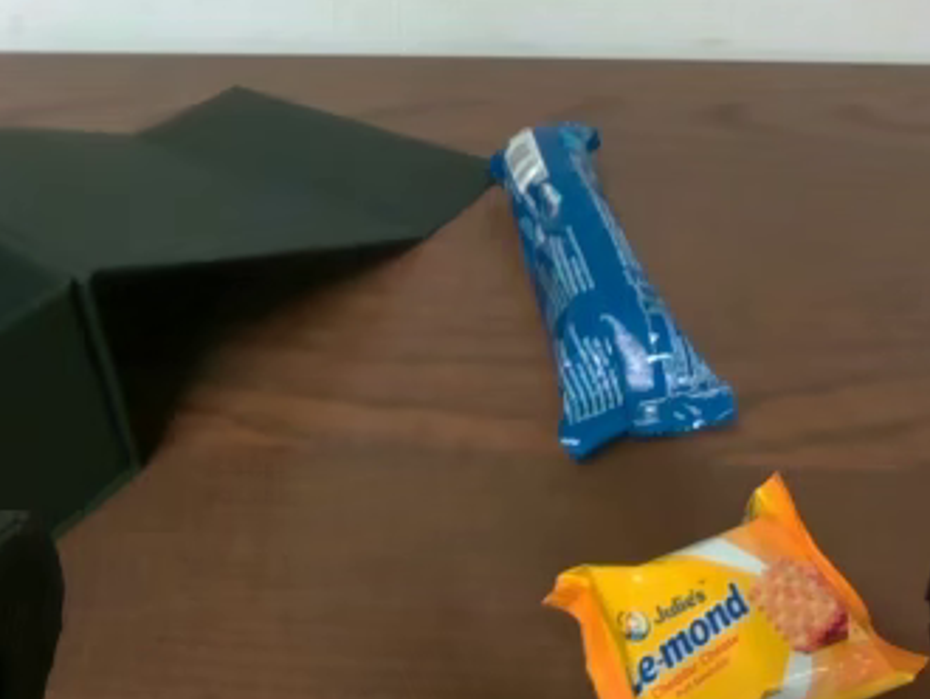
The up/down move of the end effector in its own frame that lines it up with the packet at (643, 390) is 9.5 centimeters down.
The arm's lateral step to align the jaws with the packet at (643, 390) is 5.2 centimeters to the right.
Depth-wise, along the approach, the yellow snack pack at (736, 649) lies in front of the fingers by 9.6 centimeters.
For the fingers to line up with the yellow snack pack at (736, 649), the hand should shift 6.4 centimeters to the right.
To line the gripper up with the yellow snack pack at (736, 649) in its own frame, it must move 11.8 centimeters down.
